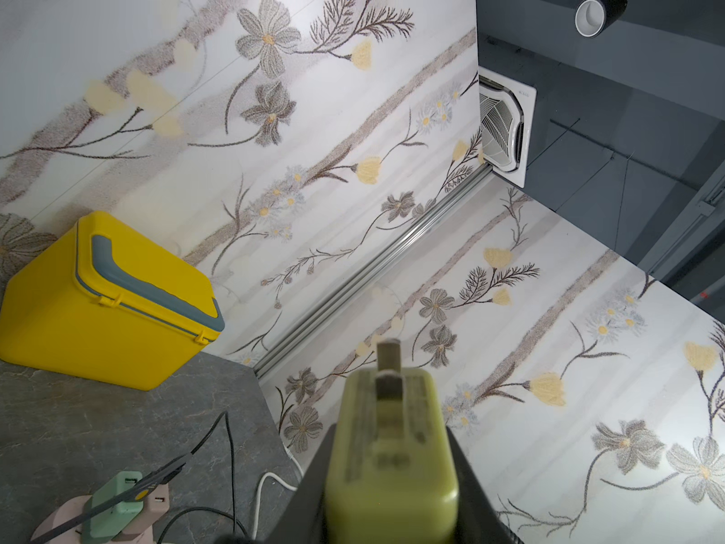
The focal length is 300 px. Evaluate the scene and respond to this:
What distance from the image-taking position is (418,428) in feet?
0.240

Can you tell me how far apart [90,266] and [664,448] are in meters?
1.013

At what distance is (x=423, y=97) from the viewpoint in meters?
0.729

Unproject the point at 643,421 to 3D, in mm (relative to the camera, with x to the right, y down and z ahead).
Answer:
(593, 295, 595)

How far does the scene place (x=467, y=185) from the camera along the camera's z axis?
98.8cm

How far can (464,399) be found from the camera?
2.452ft

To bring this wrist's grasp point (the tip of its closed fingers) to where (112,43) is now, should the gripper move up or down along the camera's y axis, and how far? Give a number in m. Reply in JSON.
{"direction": "up", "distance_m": 0.320}

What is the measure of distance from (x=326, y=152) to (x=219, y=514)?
64.5 centimetres

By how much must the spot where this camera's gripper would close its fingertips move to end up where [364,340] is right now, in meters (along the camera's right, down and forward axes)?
(0.002, 0.142, 0.818)

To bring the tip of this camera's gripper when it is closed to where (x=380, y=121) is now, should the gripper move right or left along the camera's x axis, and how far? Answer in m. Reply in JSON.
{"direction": "right", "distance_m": 0.037}

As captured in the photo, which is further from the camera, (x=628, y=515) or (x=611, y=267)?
(x=611, y=267)

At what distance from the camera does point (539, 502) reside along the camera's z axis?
61.5cm

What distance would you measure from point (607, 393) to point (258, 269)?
849mm

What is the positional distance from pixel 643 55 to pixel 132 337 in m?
2.698

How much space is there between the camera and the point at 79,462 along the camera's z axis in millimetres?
394

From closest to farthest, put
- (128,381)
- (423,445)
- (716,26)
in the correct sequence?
(423,445) < (128,381) < (716,26)

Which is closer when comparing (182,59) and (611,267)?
(182,59)

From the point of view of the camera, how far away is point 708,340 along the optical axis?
0.600 m

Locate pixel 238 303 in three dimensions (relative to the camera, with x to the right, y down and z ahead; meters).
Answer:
(-0.307, 0.074, 0.796)

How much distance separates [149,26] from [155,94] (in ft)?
0.259

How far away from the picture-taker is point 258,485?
61.4cm

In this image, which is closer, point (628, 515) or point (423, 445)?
point (423, 445)

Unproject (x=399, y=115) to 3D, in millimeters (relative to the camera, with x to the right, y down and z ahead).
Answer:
(93, -352, 721)

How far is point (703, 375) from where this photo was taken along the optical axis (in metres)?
0.582

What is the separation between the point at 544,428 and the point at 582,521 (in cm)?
16.1

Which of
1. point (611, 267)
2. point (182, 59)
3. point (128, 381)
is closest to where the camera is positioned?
point (182, 59)

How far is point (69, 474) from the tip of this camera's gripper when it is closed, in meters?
0.469
